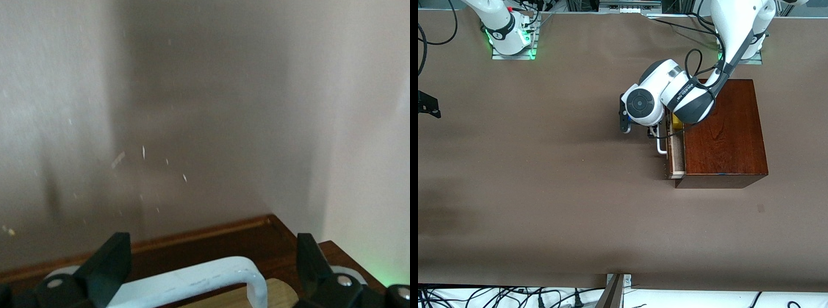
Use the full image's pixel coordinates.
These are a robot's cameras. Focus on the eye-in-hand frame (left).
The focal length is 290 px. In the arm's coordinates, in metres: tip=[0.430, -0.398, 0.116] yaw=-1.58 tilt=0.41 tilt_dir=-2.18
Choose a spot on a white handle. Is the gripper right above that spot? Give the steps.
White handle: pixel (216, 276)
Going straight down, the gripper lands at: (214, 243)
Offset right in the image ≈ -0.006 m
Offset up in the image ≈ 0.002 m
Image right, in the arm's axes = (cos(yaw), sin(yaw)) = (cos(-1.58), sin(-1.58)) = (-0.009, -1.000)
Image up, in the arm's axes = (-sin(yaw), cos(yaw)) = (1.000, -0.009)
Move = offset right * image right + offset up * image up = -0.006 * (-0.009, -1.000) + 0.002 * (1.000, -0.009) = (0.002, 0.006) m
New position = tip + move = (0.430, -0.398) + (0.002, 0.006) = (0.432, -0.392) m
Length of the move = sqrt(0.002^2 + 0.006^2) = 0.006 m
Lined up (within 0.02 m)? 0.006 < 0.02, so yes
